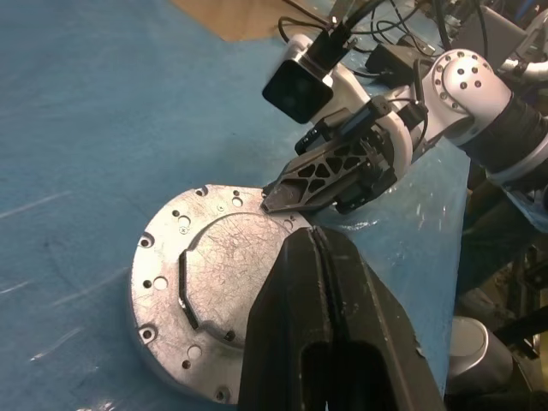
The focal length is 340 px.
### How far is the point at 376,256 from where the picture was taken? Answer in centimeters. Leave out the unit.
26.5

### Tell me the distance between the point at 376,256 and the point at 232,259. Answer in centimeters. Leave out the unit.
15.4

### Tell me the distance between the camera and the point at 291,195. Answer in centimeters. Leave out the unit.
18.4

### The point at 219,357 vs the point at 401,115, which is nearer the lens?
point at 219,357

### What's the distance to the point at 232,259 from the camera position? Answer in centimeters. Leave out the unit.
14.7

